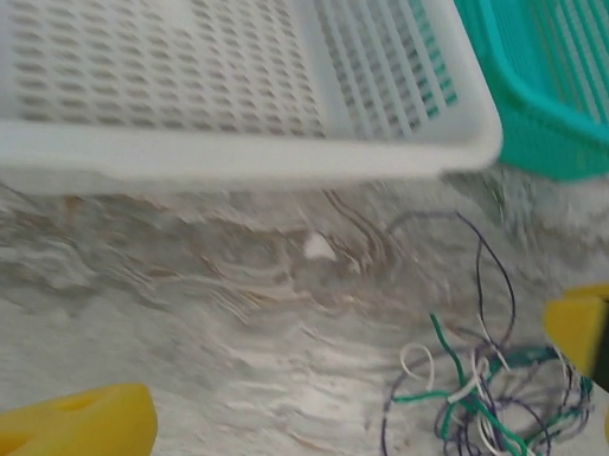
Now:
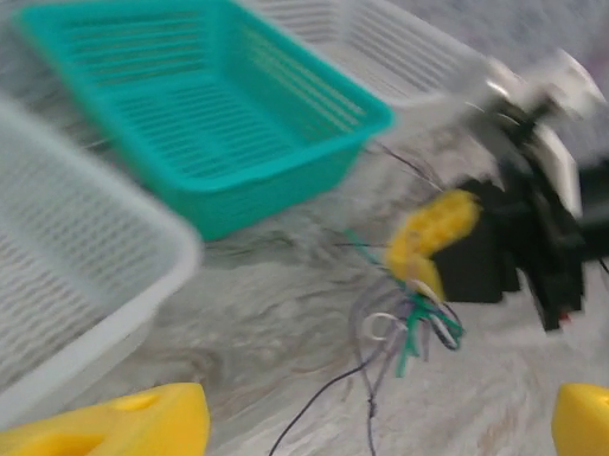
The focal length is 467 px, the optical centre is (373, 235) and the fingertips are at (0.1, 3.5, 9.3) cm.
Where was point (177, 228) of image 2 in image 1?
[490, 110]
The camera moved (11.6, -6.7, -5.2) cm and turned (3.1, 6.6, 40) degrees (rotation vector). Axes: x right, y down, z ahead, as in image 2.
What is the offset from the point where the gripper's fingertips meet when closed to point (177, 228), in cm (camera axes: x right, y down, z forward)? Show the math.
In image 1: (490, 110)
Lens distortion: small
With the camera's turn undone = (490, 110) rotated by (-3.1, -6.6, -40) degrees = (341, 109)
Parallax in x = 341 - 177 = 164 px
Pixels from centre = 341 - 373 = -32 px
Depth = (focal length * move right - pixels from centre * move ahead) / parallax = (467 * 11.6 - (-32) * (-5.2)) / 164 = (5417.2 - 166.4) / 164 = 5250.8 / 164 = 32.0 cm
Right of the camera = (x - centre x) * depth / focal length = (177 - 373) * 32.0 / 467 = -13.4 cm
Down from the camera = (y - centre y) * depth / focal length = (228 - 235) * 32.0 / 467 = -0.5 cm
From the fingertips = (right, down, depth) - fingertips = (-13.4, -0.5, 32.0) - (0.1, 3.5, 9.3) = (-13.5, -4.0, 22.7) cm
Is that point where the fingertips would close? no
